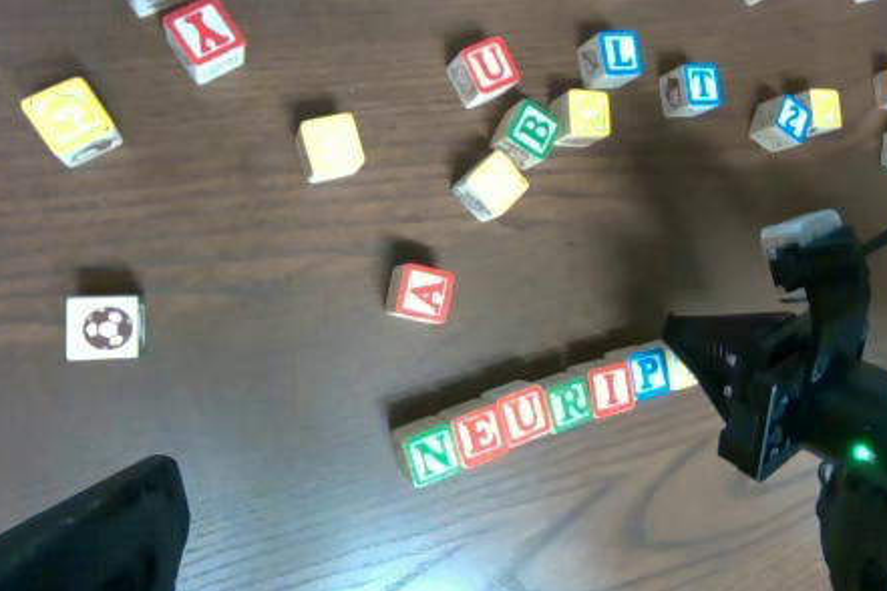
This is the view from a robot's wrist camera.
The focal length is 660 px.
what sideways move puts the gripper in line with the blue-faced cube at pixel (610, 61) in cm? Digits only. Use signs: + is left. -7.5
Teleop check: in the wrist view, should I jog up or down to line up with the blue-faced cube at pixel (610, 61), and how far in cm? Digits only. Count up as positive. 0.2
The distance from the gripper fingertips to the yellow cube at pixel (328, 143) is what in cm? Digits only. 30.3
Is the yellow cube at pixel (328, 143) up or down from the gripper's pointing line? down
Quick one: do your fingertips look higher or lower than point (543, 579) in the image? higher
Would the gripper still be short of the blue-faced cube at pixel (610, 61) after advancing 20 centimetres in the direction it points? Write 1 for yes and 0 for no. 1
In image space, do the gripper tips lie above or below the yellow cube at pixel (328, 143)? below
